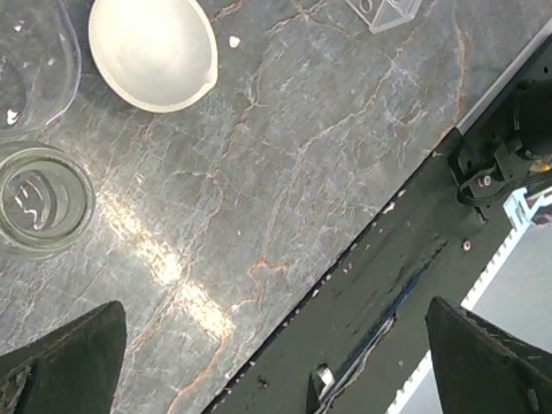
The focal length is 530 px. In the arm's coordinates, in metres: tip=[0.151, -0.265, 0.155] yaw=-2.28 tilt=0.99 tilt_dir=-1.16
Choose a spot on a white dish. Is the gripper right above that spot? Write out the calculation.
White dish: at (153, 39)
Going straight down, the gripper lands at: (119, 278)
Gap right in the picture ≈ 0.013 m
Gap up in the picture ≈ 0.120 m
Picture right, in the arm's axes = (cos(yaw), sin(yaw)) = (cos(-2.28), sin(-2.28)) = (-0.651, -0.759)
Picture up, in the arm's axes = (-sin(yaw), cos(yaw)) = (0.759, -0.651)
Move = gap right × picture right + gap up × picture up = 0.013 × (-0.651, -0.759) + 0.120 × (0.759, -0.651) = (0.083, -0.088) m
Target = tip + move = (0.151, -0.265) + (0.083, -0.088) = (0.234, -0.353) m
Distance to move = √(0.083² + (-0.088)²) = 0.121 m
Lined up (within 0.02 m)? 0.121 ≥ 0.02, so no
